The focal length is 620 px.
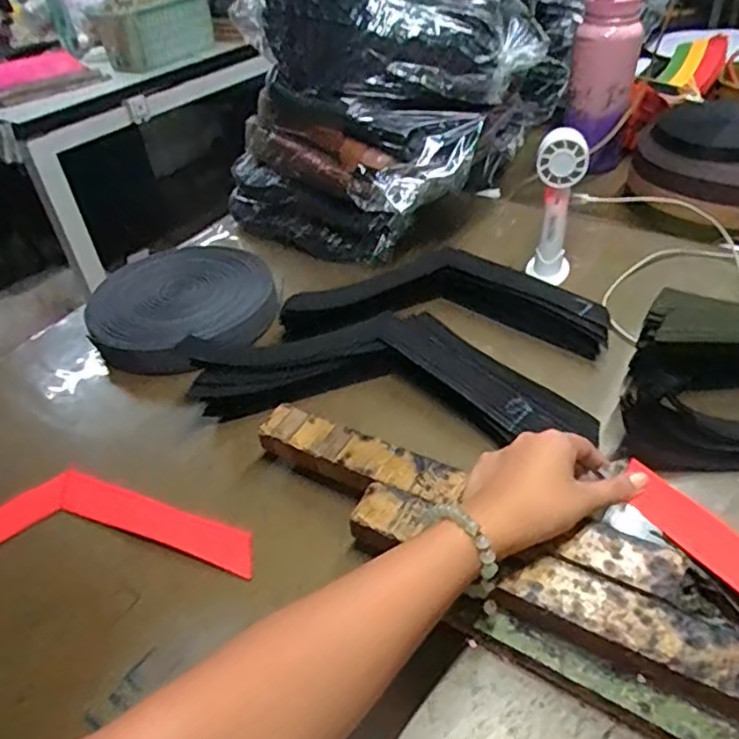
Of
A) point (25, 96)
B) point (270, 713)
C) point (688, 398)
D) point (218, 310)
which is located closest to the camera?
point (270, 713)

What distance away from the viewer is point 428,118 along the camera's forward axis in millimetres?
684

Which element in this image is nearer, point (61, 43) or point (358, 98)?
point (358, 98)

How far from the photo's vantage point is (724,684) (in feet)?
1.107

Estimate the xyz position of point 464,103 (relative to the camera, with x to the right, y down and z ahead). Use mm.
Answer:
(105, -294, 688)

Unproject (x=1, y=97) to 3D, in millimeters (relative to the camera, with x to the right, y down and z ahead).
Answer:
(-860, -636, 1455)

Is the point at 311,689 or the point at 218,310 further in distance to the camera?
the point at 218,310

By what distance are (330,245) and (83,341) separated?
1.006 feet

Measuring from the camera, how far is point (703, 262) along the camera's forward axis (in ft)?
2.415

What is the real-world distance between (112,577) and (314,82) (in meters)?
0.558

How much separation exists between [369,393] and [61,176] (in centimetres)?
135.5

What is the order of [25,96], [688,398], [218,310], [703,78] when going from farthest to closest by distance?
[25,96] > [703,78] > [218,310] > [688,398]

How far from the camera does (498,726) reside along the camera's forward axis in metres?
0.369

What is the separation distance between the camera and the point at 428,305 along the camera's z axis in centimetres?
62.9

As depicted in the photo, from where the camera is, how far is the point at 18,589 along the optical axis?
18.43 inches

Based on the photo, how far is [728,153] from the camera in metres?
0.801

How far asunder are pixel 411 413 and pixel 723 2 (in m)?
2.327

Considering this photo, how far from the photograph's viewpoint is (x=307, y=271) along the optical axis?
79.7 cm

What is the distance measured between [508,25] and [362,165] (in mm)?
235

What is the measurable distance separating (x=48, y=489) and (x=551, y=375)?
462mm

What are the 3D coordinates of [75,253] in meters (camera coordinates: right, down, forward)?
(-0.963, -0.379, 2.038)

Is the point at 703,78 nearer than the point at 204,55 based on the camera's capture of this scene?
Yes

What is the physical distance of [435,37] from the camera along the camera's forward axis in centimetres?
65.0
